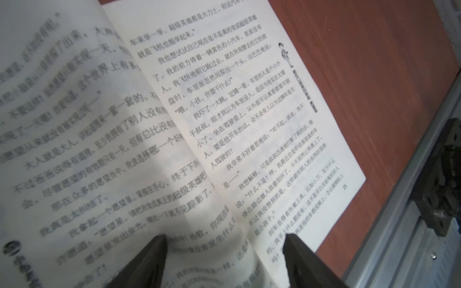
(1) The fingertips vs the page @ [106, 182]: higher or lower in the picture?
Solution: lower
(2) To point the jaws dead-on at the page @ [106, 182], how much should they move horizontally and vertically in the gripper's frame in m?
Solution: 0.069 m to the left, 0.029 m up
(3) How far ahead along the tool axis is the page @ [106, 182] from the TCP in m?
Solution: 0.011 m
